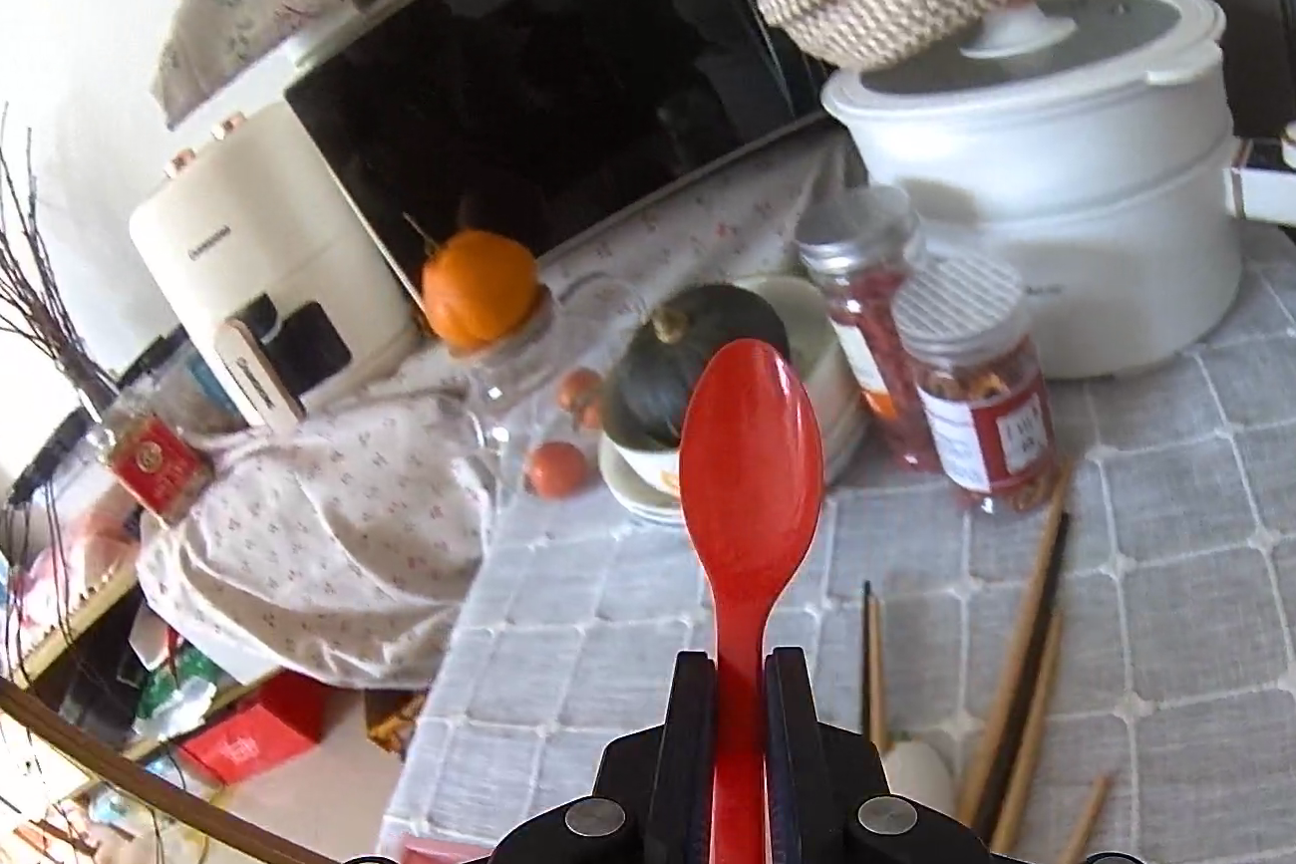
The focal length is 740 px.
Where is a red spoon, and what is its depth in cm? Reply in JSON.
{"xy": [749, 441], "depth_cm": 12.5}
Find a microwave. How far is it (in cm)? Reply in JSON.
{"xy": [572, 64], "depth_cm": 48.7}
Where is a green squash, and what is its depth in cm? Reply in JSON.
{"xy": [649, 388], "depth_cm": 40.0}
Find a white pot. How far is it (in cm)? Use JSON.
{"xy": [1071, 140], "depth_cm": 28.0}
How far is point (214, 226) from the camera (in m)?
0.509
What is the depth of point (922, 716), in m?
0.298
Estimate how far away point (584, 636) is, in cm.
41.7
